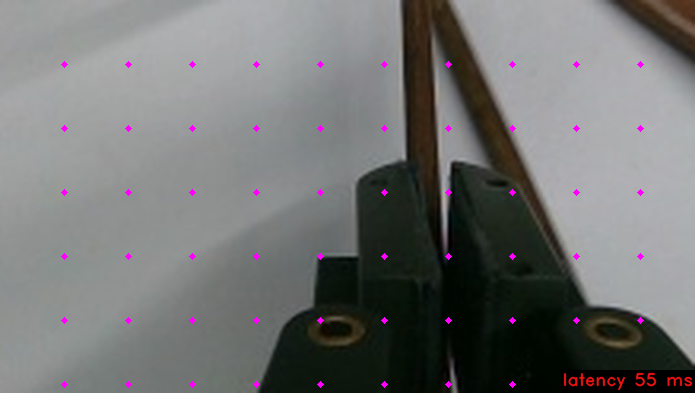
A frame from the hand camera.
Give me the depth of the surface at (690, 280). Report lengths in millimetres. 134
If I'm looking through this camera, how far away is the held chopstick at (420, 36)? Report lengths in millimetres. 142
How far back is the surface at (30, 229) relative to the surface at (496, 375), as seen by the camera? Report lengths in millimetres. 56
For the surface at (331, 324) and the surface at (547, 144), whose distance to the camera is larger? surface at (547, 144)
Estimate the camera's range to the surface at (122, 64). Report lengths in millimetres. 148
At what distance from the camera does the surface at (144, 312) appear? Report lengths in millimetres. 129
